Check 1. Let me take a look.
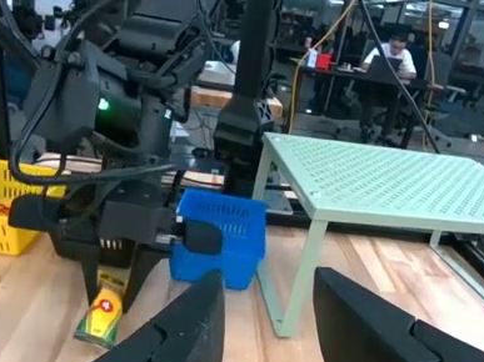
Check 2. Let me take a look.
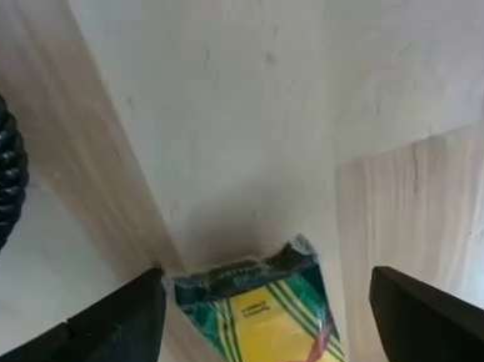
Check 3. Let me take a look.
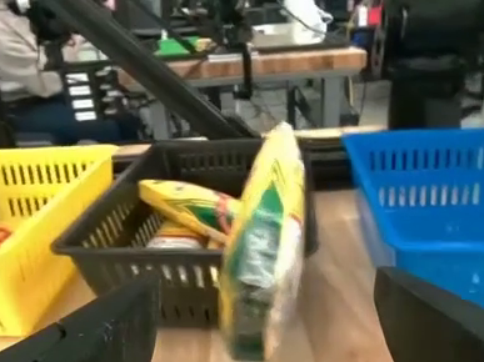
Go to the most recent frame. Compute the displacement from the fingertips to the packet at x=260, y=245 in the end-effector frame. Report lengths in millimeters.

5mm left / 8mm up / 13mm forward

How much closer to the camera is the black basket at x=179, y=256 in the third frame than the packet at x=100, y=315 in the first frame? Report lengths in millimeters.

199mm

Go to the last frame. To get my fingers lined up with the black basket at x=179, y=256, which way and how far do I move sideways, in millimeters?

35mm left

